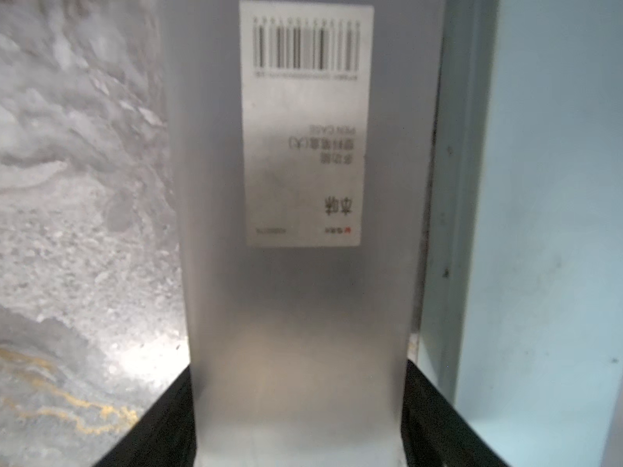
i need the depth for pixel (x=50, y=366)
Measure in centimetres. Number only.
10.0
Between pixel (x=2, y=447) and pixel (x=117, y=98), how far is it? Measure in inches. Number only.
5.6
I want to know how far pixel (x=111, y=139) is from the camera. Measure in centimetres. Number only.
8.6
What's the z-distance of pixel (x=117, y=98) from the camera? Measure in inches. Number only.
3.3
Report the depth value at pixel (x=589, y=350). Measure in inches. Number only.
3.7
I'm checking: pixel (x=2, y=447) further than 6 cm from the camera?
Yes
